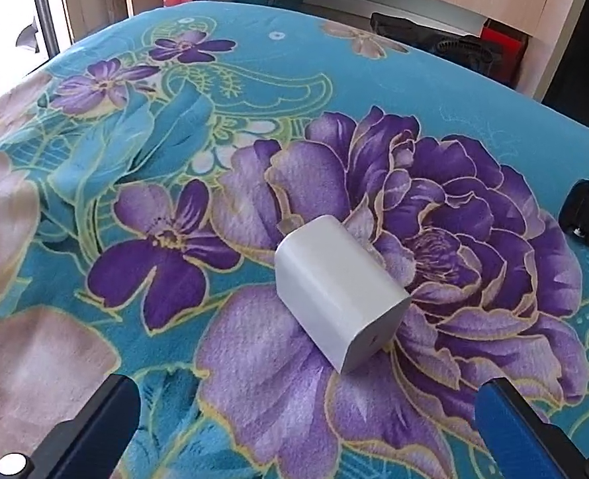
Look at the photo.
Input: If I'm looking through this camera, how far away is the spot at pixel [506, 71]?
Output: 1084 millimetres
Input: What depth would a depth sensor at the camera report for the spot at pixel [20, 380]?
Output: 127 millimetres
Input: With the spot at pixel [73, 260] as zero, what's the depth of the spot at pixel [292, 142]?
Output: 58 millimetres
